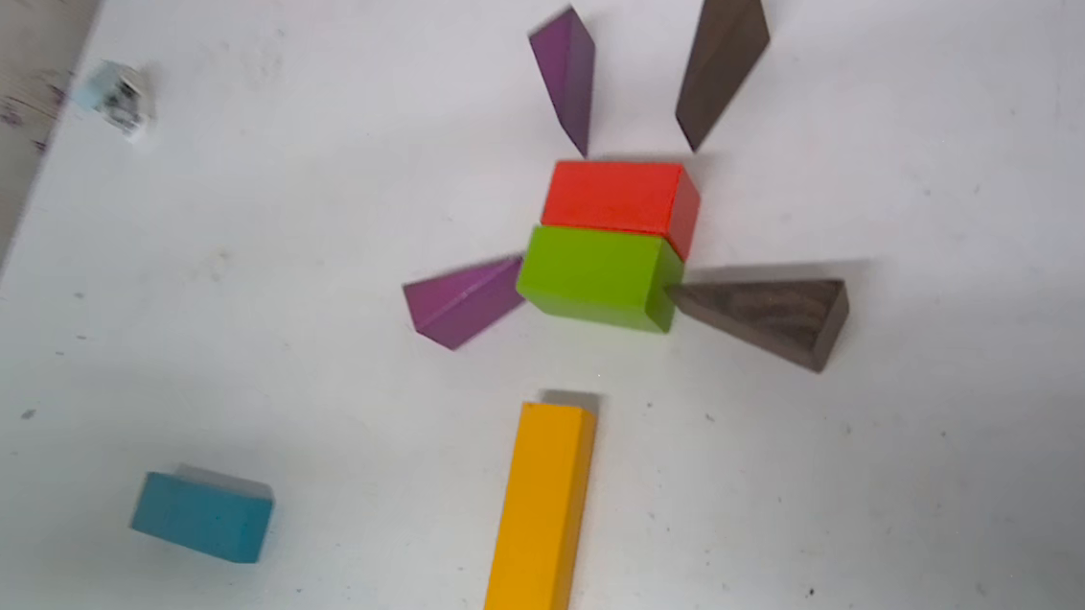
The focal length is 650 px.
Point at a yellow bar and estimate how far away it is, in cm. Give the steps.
Position in the image: (539, 531)
Opposite edges: (499, 527), (579, 540)
Apparent size = sqrt((579 - 499)^2 + (540 - 527)^2) = 81 px
Physical size: about 3.2 cm
Distance = focal length * physical size / apparent size = 650 * 3.2 / 81 = 25.7 cm
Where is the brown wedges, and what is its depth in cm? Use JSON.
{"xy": [722, 55], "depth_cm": 27.7}
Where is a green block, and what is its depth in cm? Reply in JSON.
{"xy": [598, 279], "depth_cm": 25.9}
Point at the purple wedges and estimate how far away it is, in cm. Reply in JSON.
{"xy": [568, 68], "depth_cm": 30.8}
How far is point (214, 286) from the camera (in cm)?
41.3
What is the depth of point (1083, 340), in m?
0.208
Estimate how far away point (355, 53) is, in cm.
42.8
